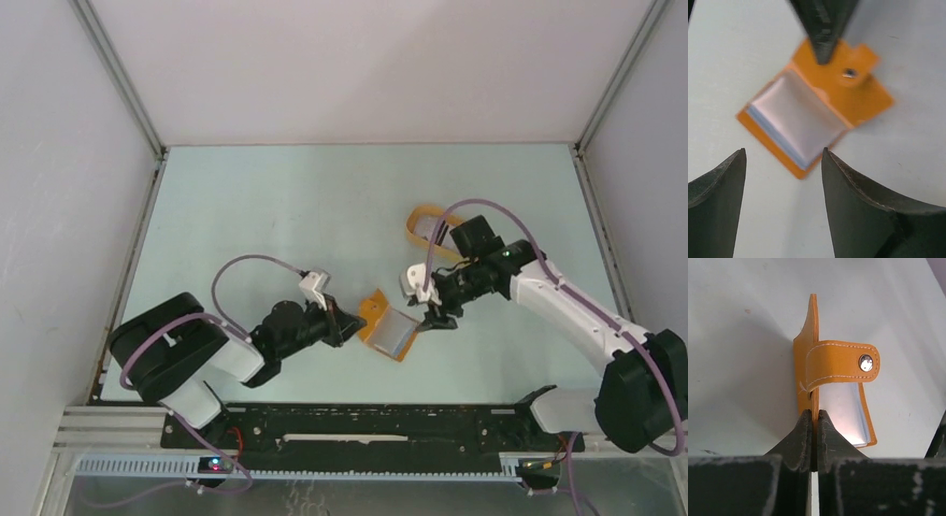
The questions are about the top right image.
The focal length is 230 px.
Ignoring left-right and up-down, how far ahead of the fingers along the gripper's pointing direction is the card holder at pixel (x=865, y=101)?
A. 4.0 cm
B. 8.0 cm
B. 8.0 cm
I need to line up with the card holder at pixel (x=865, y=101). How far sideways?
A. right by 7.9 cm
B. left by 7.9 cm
A. right by 7.9 cm
